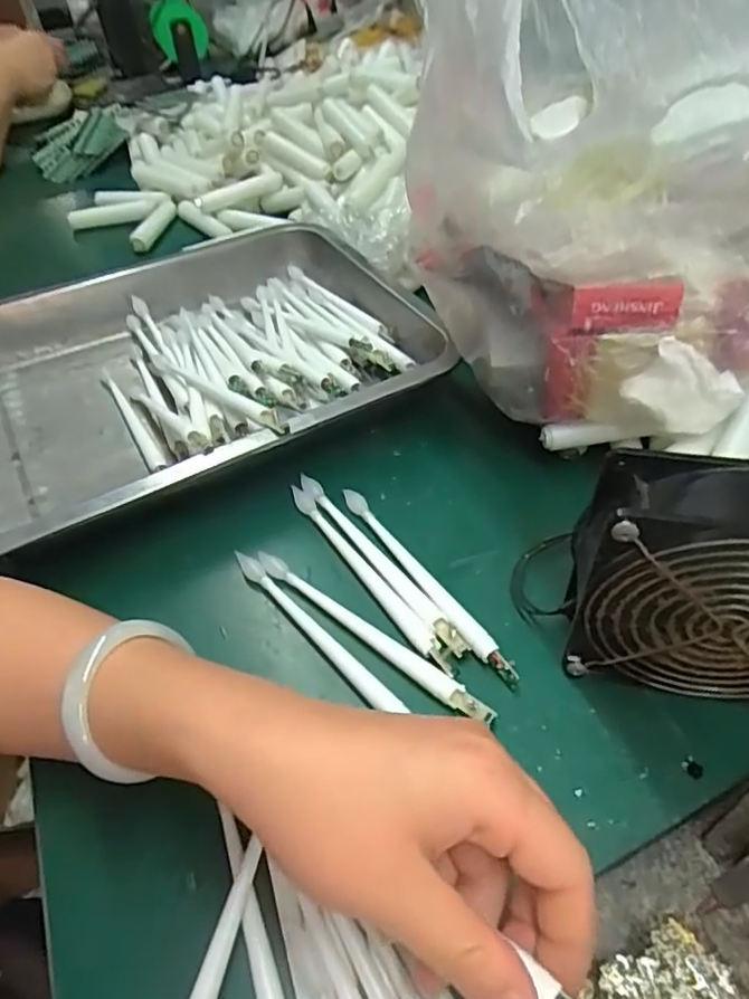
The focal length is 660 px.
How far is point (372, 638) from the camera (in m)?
0.341
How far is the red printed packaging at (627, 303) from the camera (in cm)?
33.8
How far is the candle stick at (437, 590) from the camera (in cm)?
36.8
